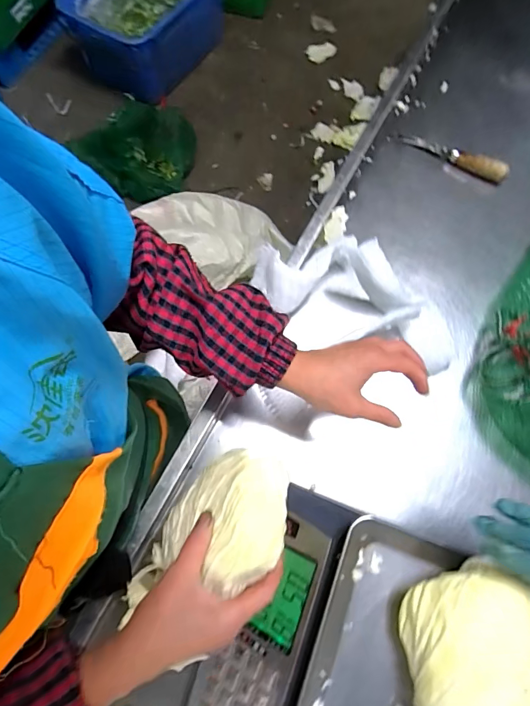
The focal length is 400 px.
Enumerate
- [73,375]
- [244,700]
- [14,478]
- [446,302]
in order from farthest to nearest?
[446,302], [244,700], [73,375], [14,478]

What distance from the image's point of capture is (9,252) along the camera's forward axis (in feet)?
0.519

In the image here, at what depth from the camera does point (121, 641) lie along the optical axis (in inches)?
12.17

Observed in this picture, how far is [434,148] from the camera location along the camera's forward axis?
68.5 centimetres

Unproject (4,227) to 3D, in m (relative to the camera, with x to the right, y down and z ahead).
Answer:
(-0.101, -0.049, 0.157)

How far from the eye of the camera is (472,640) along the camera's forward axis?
327 millimetres

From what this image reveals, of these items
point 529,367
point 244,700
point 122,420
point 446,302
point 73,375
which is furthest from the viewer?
point 446,302

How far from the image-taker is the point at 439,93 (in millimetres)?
732

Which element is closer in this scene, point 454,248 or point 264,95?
point 454,248

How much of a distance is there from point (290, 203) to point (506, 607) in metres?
1.309

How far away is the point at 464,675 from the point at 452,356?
373mm

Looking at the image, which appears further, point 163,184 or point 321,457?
point 163,184

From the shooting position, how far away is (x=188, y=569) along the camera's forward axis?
340 mm

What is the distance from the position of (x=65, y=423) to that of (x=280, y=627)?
0.355 metres

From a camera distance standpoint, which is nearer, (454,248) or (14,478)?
(14,478)

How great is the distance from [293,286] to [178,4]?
1.267 m

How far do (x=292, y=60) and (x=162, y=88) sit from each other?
49.9 cm

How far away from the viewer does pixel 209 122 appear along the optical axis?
1.419 m

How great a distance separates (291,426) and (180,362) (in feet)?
0.915

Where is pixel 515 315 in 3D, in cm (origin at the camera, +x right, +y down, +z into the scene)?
(34.4, -5.1, 55.4)

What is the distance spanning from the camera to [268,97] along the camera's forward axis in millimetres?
1471

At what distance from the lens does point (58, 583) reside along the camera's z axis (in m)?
0.248

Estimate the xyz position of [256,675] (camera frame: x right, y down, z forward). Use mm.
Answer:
(-9, 336, 420)
